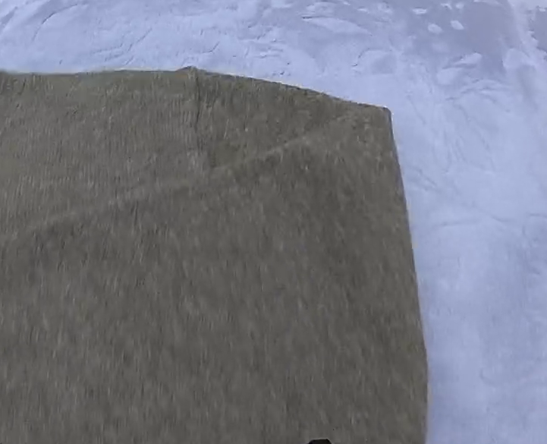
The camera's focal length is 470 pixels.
**Question:** Tell me the distance between the camera and the point at (222, 291). (Unit: inches) No need to be exact.
**Answer:** 5

**Question:** Which one's nearer, the point at (103, 35) or the point at (396, 405)?
**Answer:** point at (396, 405)

**Question:** How far apart, point to point, are the point at (290, 168) and the point at (12, 177) (inches)? No need to be exact.
**Answer:** 4

**Question:** For my depth test, please say which of the point at (429, 363) and the point at (400, 40) is the farther object.
**Answer:** point at (400, 40)

**Question:** Report the depth value at the point at (12, 177). (Unit: inches) No need to be exact.
**Answer:** 6

**Question:** Guess how far the point at (290, 168) is from the lens. (Unit: inches) No need to be exact.
**Answer:** 6

**Question:** Please estimate how far the point at (429, 363) lies from the point at (396, 405). (Unit: inches) No need to be exact.
**Answer:** 1

